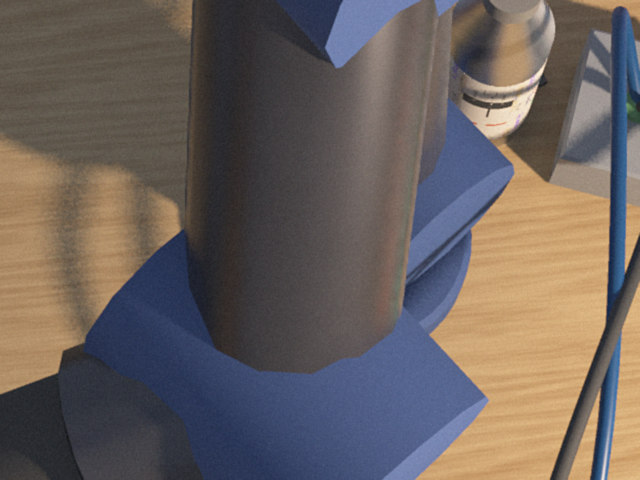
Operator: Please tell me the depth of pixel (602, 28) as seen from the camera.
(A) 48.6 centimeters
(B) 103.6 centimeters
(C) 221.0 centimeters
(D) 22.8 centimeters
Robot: B
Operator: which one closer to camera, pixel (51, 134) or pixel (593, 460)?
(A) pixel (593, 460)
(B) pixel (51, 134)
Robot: A
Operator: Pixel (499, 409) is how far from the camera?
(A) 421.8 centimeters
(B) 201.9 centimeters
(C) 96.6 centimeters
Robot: C
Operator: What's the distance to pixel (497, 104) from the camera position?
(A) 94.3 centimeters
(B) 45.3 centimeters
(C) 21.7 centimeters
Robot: A
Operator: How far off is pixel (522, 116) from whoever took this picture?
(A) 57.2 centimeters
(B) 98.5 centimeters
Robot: B
